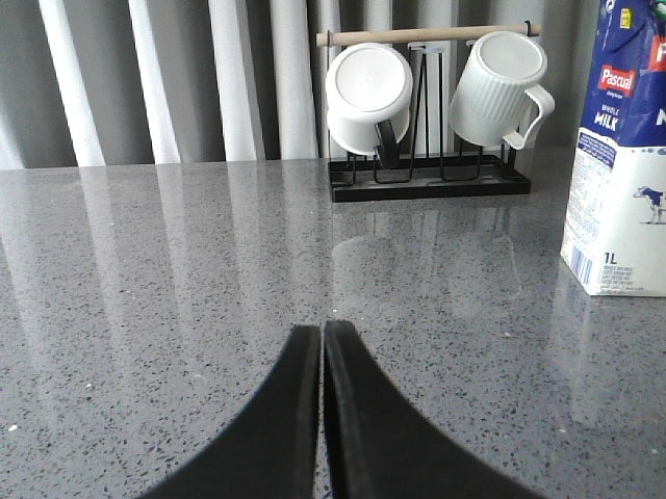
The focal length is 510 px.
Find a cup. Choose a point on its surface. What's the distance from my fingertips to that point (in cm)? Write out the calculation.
Where the fingertips would meet: at (330, 374), depth: about 11.6 cm
Cup: at (505, 70), depth: about 50.8 cm
Ahead = object depth - fingertip depth = 50.8 - 11.6 = 39.2 cm
Right of the fingertips: about 17.0 cm
Down from the fingertips: about -18.9 cm
Straight-line distance = sqrt(ahead^2 + right^2 + down^2) = sqrt(39.2^2 + 17.0^2 + (-18.9)^2) = 46.7 cm
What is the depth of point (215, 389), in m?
0.284
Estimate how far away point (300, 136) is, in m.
0.768
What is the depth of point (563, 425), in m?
0.248
